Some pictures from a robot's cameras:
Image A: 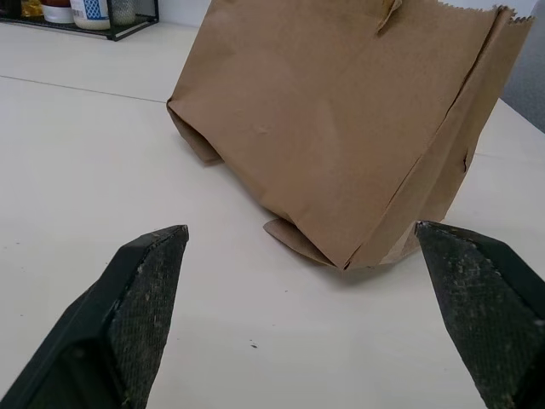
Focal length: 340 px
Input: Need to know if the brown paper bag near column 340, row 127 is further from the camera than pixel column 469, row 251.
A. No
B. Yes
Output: B
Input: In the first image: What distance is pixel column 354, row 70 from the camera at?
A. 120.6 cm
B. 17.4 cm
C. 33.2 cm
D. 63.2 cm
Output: B
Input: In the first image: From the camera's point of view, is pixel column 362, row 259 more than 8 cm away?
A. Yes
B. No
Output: A
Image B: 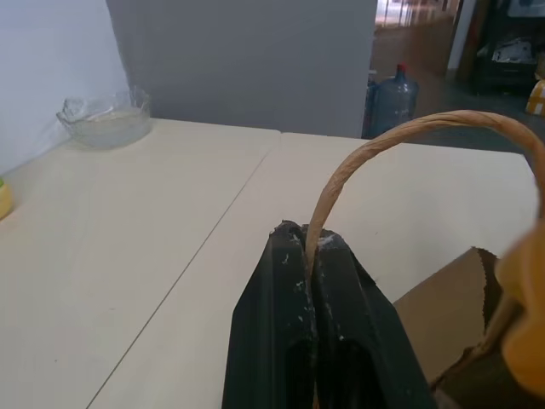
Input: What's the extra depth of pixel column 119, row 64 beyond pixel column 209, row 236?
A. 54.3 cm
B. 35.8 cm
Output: B
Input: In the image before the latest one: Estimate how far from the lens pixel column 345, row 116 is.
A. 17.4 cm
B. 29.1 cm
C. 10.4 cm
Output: A
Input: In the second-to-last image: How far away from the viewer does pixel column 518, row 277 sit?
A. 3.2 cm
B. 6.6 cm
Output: B
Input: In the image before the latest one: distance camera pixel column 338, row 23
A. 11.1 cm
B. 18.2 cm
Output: B
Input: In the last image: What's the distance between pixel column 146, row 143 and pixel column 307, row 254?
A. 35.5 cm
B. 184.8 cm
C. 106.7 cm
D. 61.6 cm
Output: D
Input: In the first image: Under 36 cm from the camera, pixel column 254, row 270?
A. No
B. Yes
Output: B
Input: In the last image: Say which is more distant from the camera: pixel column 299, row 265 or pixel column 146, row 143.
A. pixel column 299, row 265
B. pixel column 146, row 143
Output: B
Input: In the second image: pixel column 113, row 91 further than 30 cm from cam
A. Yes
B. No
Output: A
